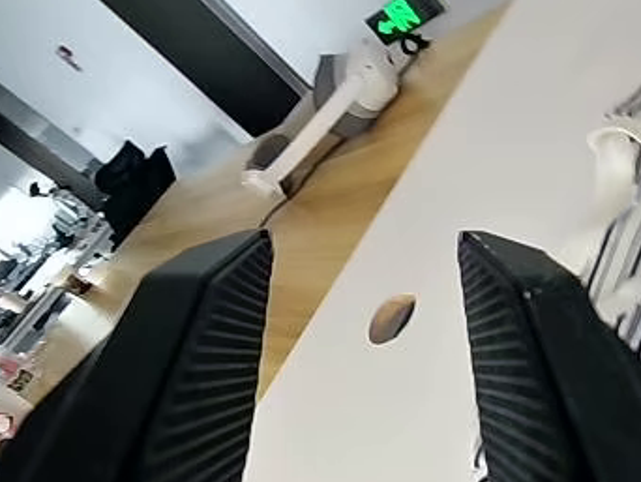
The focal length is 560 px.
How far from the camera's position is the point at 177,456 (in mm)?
63

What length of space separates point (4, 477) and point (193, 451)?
18 mm

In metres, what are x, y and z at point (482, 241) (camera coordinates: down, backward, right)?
(0.000, -0.089, 0.026)

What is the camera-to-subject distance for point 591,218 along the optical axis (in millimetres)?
322

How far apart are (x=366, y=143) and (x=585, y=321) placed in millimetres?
715

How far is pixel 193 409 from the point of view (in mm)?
67

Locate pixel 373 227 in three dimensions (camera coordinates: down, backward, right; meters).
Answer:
(-0.013, -0.558, 0.053)

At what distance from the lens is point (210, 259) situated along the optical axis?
0.08 meters

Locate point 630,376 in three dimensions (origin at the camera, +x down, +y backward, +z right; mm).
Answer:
(14, -58, 33)

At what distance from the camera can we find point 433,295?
40.6 centimetres

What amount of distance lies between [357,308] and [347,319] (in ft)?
0.04

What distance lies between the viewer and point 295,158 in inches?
31.06

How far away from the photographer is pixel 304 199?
2.614ft

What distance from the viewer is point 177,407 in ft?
0.21

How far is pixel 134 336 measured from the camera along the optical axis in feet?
0.22
